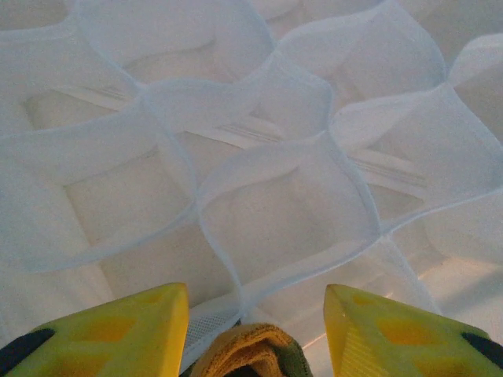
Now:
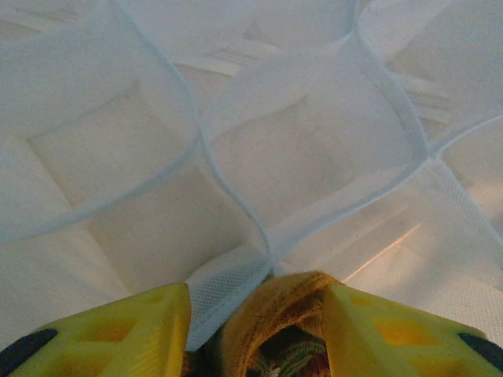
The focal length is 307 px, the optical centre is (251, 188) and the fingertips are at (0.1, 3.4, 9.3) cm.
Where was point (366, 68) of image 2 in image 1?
[336, 159]
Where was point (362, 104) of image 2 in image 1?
[337, 184]
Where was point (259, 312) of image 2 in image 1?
[216, 351]
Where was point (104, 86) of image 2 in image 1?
[131, 149]
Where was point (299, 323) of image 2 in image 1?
[250, 365]
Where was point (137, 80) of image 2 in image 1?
[157, 146]
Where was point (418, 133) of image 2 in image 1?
[375, 216]
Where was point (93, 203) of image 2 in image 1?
[107, 244]
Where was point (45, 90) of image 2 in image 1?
[83, 152]
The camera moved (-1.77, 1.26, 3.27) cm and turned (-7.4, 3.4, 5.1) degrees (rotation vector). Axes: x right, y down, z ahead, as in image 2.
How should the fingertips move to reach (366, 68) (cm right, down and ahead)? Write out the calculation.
Match in image 1: (336, 159)
Lens distortion: small
With the camera's turn undone = (336, 159) rotated by (7.4, -3.4, -5.1) degrees = (314, 112)
Shift in x = 314 - 366 = -52 px
Pixels from centre = 314 - 251 = 63 px
Depth = (focal length * move right - pixels from centre * move ahead) / shift = (307 * (-1.77) - 63 * 3.27) / (-52) = (-543.39 - 206.01) / (-52) = -749.4 / (-52) = 14.4 cm
Right of the camera = (x - centre x) * depth / focal length = (366 - 251) * 14.4 / 307 = 5.4 cm
Down from the camera = (y - centre y) * depth / focal length = (68 - 188) * 14.4 / 307 = -5.6 cm
From the fingertips = (right, down, depth) - fingertips = (5.4, -5.6, 14.4) - (0.1, 3.4, 9.3) = (5.3, -9.0, 5.1) cm
Between the fingers? no
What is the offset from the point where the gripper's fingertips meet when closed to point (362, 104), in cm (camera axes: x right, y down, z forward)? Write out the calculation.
Match in image 1: (337, 184)
Lens distortion: small
With the camera's turn undone = (337, 184) rotated by (7.4, -3.4, -5.1) degrees = (316, 138)
Shift in x = 316 - 362 = -46 px
Pixels from centre = 316 - 251 = 65 px
Depth = (focal length * move right - pixels from centre * move ahead) / shift = (307 * (-1.77) - 65 * 3.27) / (-46) = (-543.39 - 212.55) / (-46) = -755.94 / (-46) = 16.4 cm
Right of the camera = (x - centre x) * depth / focal length = (362 - 251) * 16.4 / 307 = 5.9 cm
Down from the camera = (y - centre y) * depth / focal length = (104 - 188) * 16.4 / 307 = -4.5 cm
From the fingertips = (right, down, depth) - fingertips = (5.9, -4.5, 16.4) - (0.1, 3.4, 9.3) = (5.8, -7.9, 7.1) cm
Between the fingers? no
